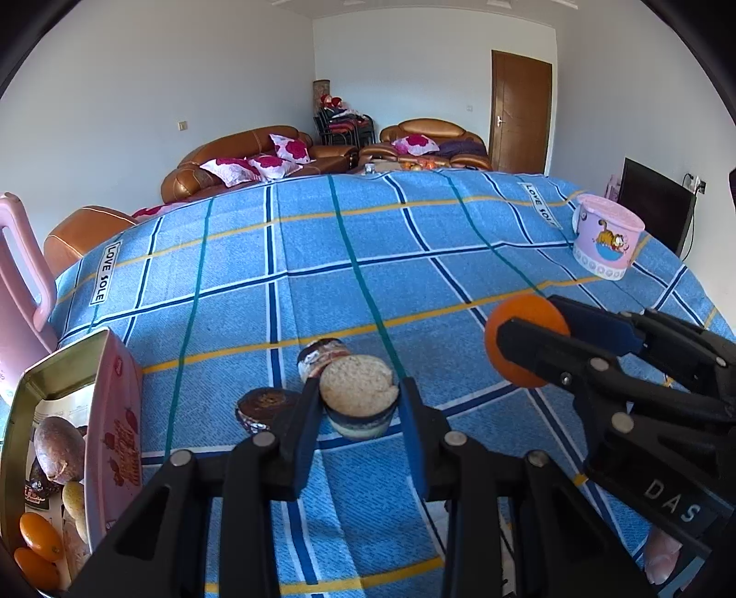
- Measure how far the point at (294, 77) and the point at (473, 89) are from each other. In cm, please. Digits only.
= 243.6
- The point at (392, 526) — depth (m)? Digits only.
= 0.103
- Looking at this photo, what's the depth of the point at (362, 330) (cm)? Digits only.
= 20.2
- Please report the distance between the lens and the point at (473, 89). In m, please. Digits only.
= 2.666
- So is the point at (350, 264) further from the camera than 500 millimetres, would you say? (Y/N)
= N.
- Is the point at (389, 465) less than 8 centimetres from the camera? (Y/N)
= N.
